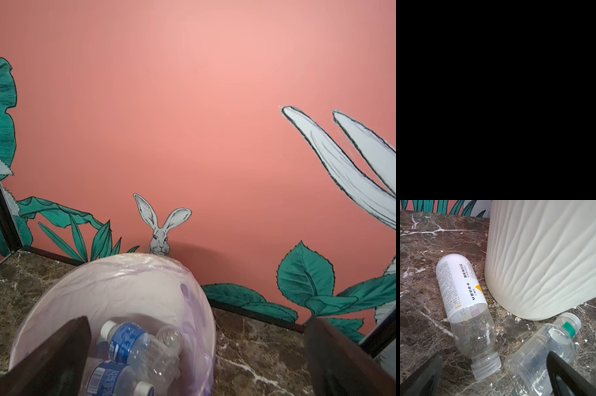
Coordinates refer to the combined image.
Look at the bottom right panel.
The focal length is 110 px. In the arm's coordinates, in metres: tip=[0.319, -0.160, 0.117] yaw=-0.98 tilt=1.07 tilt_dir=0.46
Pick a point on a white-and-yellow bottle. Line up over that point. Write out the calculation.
White-and-yellow bottle: pixel (461, 288)
Going straight down, the gripper lands at: (482, 363)
Offset right in the picture ~ -0.039 m
Offset up in the picture ~ 0.089 m
Picture right, in the arm's axes = (cos(yaw), sin(yaw)) = (cos(-0.98), sin(-0.98)) = (0.557, -0.830)
Picture up, in the arm's axes = (-sin(yaw), cos(yaw)) = (0.830, 0.557)
Move = offset right * picture right + offset up * picture up = -0.039 * (0.557, -0.830) + 0.089 * (0.830, 0.557) = (0.052, 0.082) m
Goal = tip + move = (0.319, -0.160) + (0.052, 0.082) = (0.371, -0.078) m
Distance to move = sqrt(0.052**2 + 0.082**2) = 0.097 m
Already lined up (within 0.02 m)? 0.097 >= 0.02, so no
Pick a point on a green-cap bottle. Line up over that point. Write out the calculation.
Green-cap bottle: pixel (543, 353)
Going straight down, the gripper lands at: (482, 363)
Offset right in the picture ~ 0.086 m
Offset up in the picture ~ 0.012 m
Picture right, in the arm's axes = (cos(yaw), sin(yaw)) = (cos(-0.98), sin(-0.98)) = (0.557, -0.830)
Picture up, in the arm's axes = (-sin(yaw), cos(yaw)) = (0.830, 0.557)
Move = offset right * picture right + offset up * picture up = 0.086 * (0.557, -0.830) + 0.012 * (0.830, 0.557) = (0.058, -0.065) m
Goal = tip + move = (0.319, -0.160) + (0.058, -0.065) = (0.377, -0.225) m
Distance to move = sqrt(0.058**2 + (-0.065)**2) = 0.087 m
Already lined up (within 0.02 m)? 0.087 >= 0.02, so no
